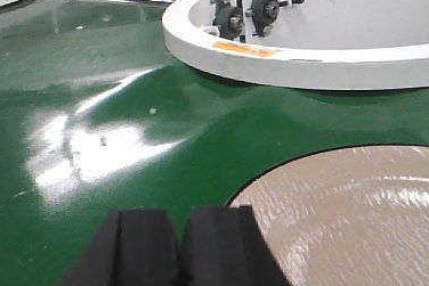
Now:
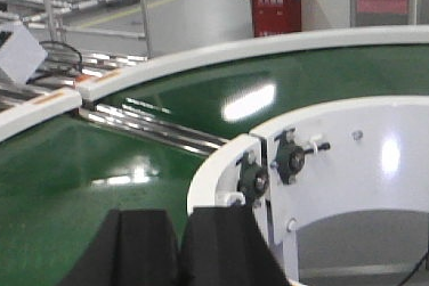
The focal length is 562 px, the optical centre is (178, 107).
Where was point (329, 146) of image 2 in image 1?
[302, 0]
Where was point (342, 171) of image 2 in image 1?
[316, 27]
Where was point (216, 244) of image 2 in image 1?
on the gripper
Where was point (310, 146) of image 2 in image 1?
out of view
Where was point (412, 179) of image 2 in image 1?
[382, 32]
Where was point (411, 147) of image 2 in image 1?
[381, 0]
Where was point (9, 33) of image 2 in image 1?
out of view
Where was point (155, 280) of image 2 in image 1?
on the gripper
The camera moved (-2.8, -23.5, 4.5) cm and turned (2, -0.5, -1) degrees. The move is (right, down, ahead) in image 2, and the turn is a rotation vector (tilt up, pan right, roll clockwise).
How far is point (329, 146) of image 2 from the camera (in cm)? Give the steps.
Match in image 1: (302, 0)
Lens distortion: small
Corrected for the turn = (302, 0) rotated by (-2, 0.5, 1) degrees = (308, 22)
Parallax in y = 22 − 146 = -124 px
Pixels from centre = 22 − 107 = -85 px
Depth = (focal length × move down − pixels from centre × move ahead) / parallax = (562 × (-23.5) − (-85) × 4.5) / (-124) = (-13207 − (-382.5)) / (-124) = -12824.5 / (-124) = 103.4 cm
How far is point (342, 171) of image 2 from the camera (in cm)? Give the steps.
Match in image 1: (316, 27)
Lens distortion: small
Corrected for the turn = (316, 27) rotated by (-2, 0.5, 1) degrees = (322, 49)
Parallax in y = 49 − 171 = -122 px
Pixels from centre = 49 − 107 = -58 px
Depth = (focal length × move down − pixels from centre × move ahead) / parallax = (562 × (-23.5) − (-58) × 4.5) / (-122) = (-13207 − (-261)) / (-122) = -12946 / (-122) = 106.1 cm
